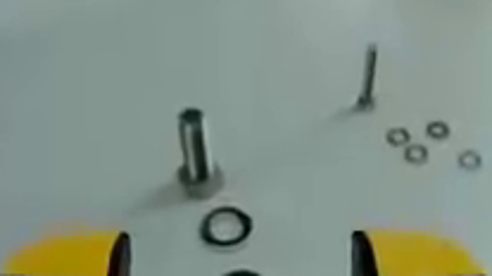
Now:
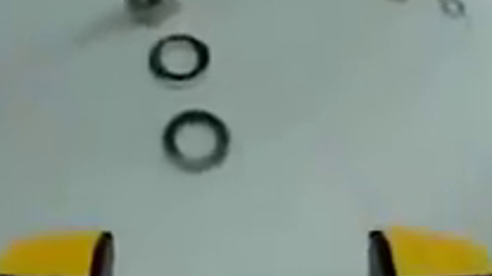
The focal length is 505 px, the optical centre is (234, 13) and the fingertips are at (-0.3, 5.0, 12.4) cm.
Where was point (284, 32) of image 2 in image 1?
[317, 199]
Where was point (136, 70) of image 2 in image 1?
[188, 238]
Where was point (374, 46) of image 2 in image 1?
[399, 204]
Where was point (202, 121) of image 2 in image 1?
out of view
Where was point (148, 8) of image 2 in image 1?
[197, 184]
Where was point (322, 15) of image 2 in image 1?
[351, 182]
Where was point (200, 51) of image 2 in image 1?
[244, 220]
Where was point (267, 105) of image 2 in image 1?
[304, 263]
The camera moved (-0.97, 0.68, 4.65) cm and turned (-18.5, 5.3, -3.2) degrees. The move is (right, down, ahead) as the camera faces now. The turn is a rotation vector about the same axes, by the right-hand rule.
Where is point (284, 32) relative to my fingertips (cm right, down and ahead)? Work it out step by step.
Match in image 1: (317, 199)
Lens distortion: too large to triangulate
Depth ≈ 31.0 cm
Right of the camera = (x - centre x) * depth / focal length = (284 - 234) * 31.0 / 505 = 3.1 cm
Down from the camera = (y - centre y) * depth / focal length = (32 - 13) * 31.0 / 505 = 1.2 cm
Offset = (right, down, depth) - fingertips = (3.1, 1.2, 31.0) - (-0.3, 5.0, 12.4) = (3.4, -3.8, 18.6) cm
Between the fingers? no
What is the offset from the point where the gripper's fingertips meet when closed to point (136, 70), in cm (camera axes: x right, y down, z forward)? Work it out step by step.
Match in image 1: (188, 238)
Lens distortion: too large to triangulate
Depth ≈ 28.6 cm
Right of the camera ≈ -5.7 cm
Down from the camera ≈ 3.3 cm
Offset = (right, down, depth) - fingertips = (-5.7, 3.3, 28.6) - (-0.3, 5.0, 12.4) = (-5.4, -1.7, 16.2) cm
Between the fingers? no
